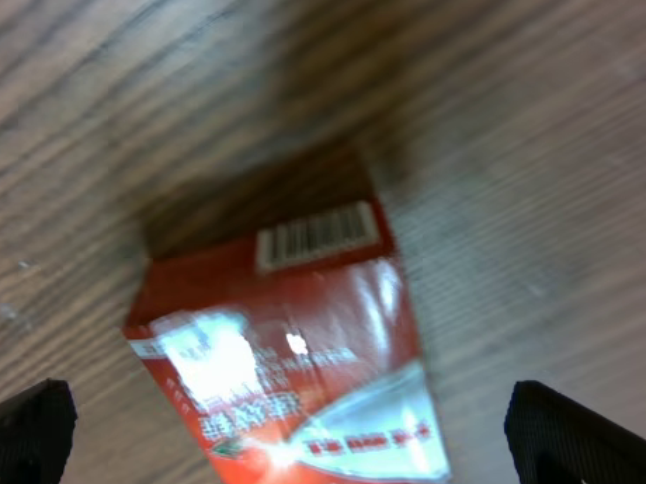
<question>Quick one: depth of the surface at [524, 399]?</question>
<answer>about 9.2 centimetres</answer>
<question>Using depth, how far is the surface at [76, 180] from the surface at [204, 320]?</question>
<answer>about 5.6 centimetres</answer>
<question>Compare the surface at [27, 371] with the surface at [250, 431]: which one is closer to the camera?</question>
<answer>the surface at [250, 431]</answer>
